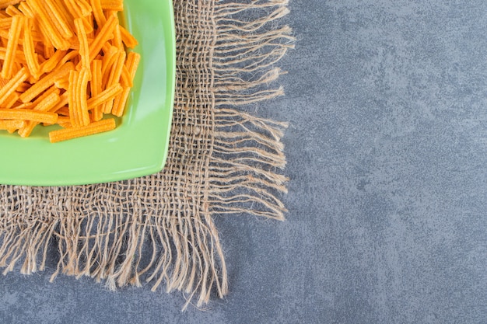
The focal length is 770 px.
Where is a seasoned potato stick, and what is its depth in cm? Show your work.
Pixel: (82, 130)
Endpoints: (49, 137), (115, 123)
Size in pixels = √((115 - 49)² + (137 - 123)²) = 67 px
True size ≈ 5.0 cm
Depth = focal length · true size / size in pixels = 770 · 5.0 / 67 = 57.5 cm
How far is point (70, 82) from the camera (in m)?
0.550
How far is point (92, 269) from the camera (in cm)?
62.7
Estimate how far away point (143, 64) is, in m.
0.583
